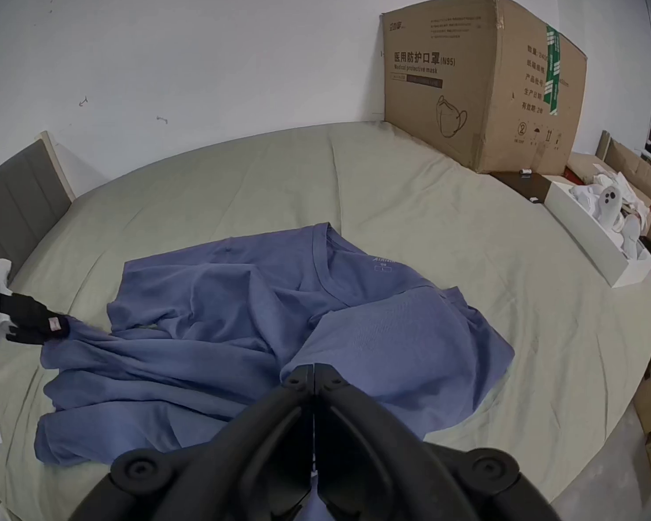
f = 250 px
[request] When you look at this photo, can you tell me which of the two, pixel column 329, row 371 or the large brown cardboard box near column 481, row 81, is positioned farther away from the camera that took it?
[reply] large brown cardboard box near column 481, row 81
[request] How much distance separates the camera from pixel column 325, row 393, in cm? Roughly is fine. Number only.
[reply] 8
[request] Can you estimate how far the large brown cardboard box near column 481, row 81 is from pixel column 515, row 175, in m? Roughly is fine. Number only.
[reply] 0.29
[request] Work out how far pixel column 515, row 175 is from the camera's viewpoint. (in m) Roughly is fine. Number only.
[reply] 0.57
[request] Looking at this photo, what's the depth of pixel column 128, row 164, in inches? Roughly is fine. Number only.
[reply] 32
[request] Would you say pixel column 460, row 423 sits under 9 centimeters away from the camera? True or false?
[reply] false
